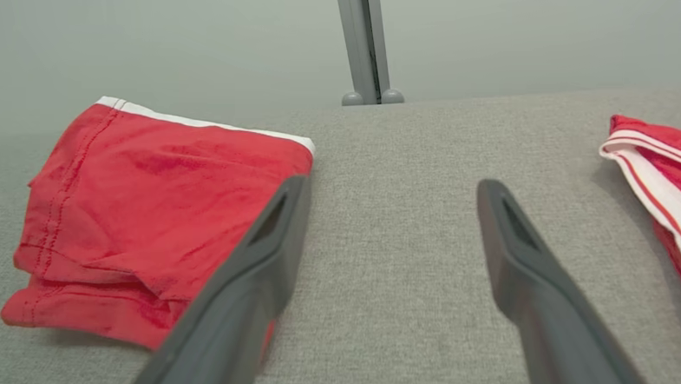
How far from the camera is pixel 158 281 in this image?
20.7cm

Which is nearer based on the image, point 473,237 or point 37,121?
point 473,237

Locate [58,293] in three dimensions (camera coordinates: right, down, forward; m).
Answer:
(-0.138, 0.049, 0.230)

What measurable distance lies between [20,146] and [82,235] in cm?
35.8

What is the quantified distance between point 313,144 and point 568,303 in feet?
0.94

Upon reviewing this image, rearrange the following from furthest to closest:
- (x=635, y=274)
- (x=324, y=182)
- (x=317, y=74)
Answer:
(x=317, y=74), (x=324, y=182), (x=635, y=274)

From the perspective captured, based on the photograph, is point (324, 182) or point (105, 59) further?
point (105, 59)

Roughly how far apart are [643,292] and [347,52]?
0.58m

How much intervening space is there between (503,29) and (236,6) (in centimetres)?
41.7

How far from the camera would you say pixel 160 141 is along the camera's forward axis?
0.930 feet

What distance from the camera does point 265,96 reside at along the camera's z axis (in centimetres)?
77.1

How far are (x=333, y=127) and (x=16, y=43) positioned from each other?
0.74m

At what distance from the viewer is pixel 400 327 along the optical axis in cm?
21.2

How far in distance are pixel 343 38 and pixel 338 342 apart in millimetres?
557

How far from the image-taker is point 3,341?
260 mm

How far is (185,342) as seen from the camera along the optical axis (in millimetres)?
68

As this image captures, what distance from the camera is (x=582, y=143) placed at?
0.30 metres

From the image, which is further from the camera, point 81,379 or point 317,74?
point 317,74

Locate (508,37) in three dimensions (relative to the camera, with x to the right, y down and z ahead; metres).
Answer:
(0.256, -0.236, 0.610)

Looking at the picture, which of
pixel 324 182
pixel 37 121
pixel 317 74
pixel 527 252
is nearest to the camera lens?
pixel 527 252

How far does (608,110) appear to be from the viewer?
1.124 ft

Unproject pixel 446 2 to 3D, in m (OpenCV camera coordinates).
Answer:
(0.156, -0.282, 0.600)

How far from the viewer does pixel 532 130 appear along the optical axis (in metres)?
0.33
